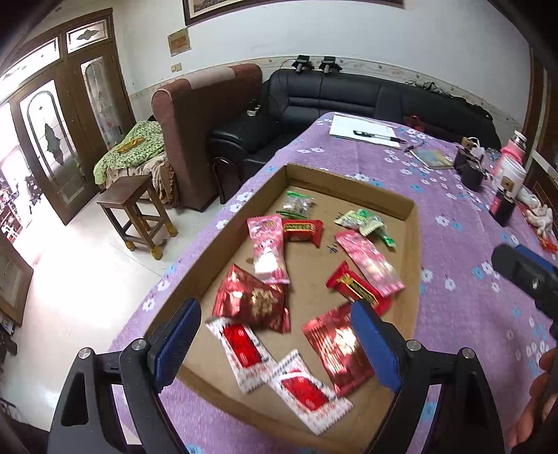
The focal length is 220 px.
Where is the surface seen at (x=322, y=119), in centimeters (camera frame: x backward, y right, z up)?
(-56.3, 14.2, 36.8)

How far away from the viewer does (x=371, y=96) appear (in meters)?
1.062

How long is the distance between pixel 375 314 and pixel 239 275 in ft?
0.411

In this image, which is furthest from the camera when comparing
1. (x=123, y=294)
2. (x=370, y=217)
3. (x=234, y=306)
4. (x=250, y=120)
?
(x=250, y=120)

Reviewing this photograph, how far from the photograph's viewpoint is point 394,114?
1.044m

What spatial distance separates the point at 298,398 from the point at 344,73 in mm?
1741

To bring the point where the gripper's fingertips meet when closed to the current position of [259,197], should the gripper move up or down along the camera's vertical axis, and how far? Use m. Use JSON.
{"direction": "up", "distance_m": 0.090}

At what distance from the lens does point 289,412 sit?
13.3 cm

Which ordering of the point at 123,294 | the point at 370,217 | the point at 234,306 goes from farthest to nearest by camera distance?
the point at 123,294, the point at 370,217, the point at 234,306

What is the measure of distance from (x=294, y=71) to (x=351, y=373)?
5.640ft

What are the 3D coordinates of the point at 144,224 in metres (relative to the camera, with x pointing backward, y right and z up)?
(-1.356, -0.958, 0.123)

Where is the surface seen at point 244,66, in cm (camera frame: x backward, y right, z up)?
(-123.5, -24.0, 134.2)

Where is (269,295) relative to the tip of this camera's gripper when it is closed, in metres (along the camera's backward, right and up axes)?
(-0.051, -0.006, -0.013)

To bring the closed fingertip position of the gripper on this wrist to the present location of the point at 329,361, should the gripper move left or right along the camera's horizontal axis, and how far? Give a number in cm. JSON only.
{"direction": "right", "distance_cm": 4.4}

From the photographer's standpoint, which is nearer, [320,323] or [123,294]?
[320,323]

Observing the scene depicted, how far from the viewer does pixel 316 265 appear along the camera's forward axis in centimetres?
22.8

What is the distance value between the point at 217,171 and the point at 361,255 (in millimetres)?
1322

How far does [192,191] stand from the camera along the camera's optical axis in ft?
4.391

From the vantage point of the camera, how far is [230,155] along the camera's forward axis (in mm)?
1214

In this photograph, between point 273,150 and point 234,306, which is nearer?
point 234,306

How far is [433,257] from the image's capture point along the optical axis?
0.744 ft

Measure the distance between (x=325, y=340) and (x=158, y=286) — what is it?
0.192 metres

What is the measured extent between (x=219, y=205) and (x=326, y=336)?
4.859ft

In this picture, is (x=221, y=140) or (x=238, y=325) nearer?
(x=238, y=325)

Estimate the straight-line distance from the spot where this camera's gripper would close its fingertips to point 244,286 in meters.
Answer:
0.057

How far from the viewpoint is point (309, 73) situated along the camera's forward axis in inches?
45.99

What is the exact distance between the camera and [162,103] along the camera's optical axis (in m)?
0.865
